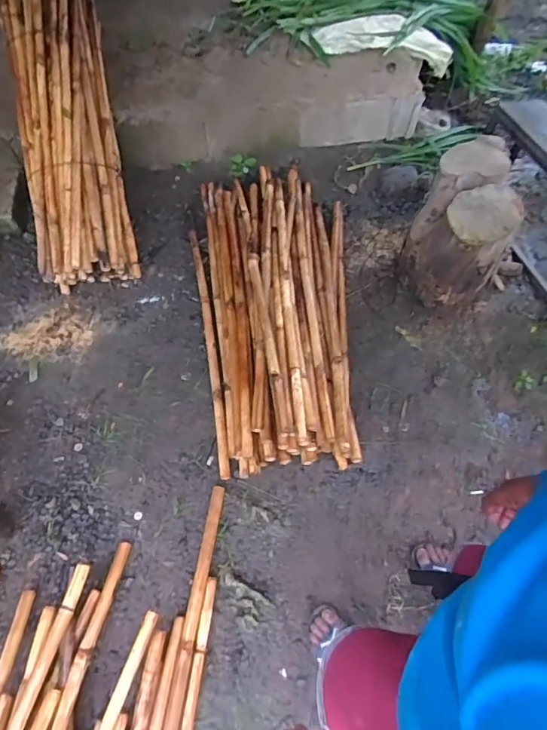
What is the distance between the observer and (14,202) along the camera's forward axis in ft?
6.195

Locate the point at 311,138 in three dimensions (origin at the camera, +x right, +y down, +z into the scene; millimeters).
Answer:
(166, -990, 2061)

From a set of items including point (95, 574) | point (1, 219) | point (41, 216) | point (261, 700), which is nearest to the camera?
point (261, 700)

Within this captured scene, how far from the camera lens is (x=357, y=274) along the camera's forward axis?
1817mm

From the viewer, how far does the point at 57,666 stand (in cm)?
114.6

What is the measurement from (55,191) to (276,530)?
1.354 meters

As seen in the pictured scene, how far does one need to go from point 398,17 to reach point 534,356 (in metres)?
1.735

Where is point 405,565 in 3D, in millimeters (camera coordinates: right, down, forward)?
(365, 553, 1303)

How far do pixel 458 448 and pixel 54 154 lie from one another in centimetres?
165.0

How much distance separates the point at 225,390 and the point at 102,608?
2.291 feet

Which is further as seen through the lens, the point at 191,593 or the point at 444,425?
the point at 444,425

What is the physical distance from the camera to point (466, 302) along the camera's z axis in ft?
5.646

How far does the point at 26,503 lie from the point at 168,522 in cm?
42.2

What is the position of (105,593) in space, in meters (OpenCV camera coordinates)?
(-0.452, 0.613, 1.265)

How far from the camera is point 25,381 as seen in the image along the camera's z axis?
161.4 cm

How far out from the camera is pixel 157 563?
1319mm

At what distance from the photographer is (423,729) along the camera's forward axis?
0.474 m

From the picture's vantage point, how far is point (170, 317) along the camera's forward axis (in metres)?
1.737

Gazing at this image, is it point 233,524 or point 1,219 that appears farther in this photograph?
point 1,219

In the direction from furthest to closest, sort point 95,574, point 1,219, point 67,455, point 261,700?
point 1,219
point 67,455
point 95,574
point 261,700

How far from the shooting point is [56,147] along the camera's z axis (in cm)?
161.2

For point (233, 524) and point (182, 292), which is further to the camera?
point (182, 292)

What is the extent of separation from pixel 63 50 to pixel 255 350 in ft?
4.095
